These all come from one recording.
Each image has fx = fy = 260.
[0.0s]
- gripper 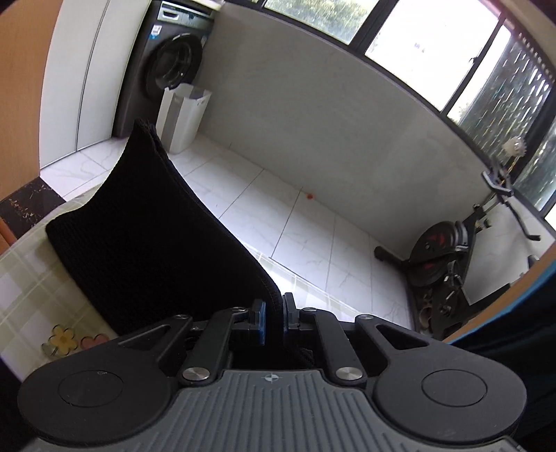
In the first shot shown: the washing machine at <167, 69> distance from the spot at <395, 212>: 1.85 meters
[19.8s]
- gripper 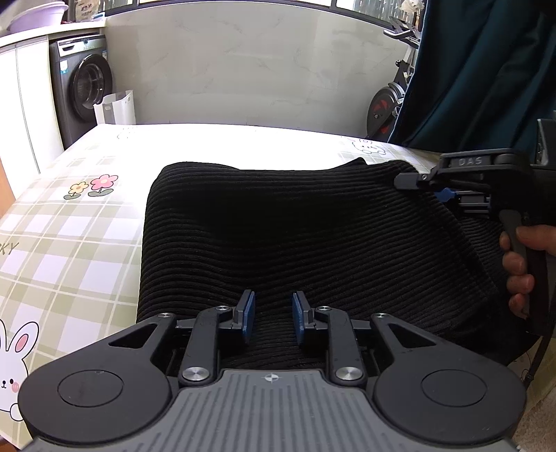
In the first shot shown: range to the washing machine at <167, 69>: 1.31 meters
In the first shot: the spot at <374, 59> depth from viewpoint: 1.26 meters
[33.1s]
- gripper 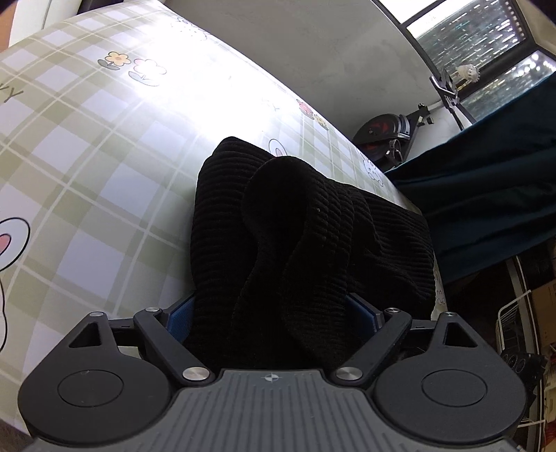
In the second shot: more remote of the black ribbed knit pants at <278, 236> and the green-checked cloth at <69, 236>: the green-checked cloth
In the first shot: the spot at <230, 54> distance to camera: 1.45 meters
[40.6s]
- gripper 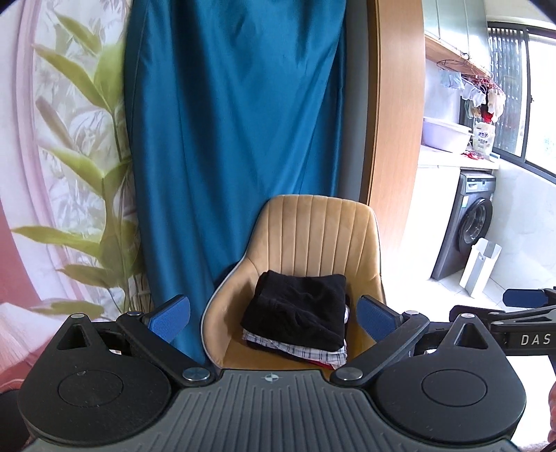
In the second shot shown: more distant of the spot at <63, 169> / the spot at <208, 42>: the spot at <208, 42>
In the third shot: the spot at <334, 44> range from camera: 1.41 meters
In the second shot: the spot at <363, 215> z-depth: 0.21 meters
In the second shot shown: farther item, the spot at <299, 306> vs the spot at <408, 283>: the spot at <408, 283>
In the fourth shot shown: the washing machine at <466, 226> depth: 1.45 meters
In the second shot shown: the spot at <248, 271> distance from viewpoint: 0.18 meters
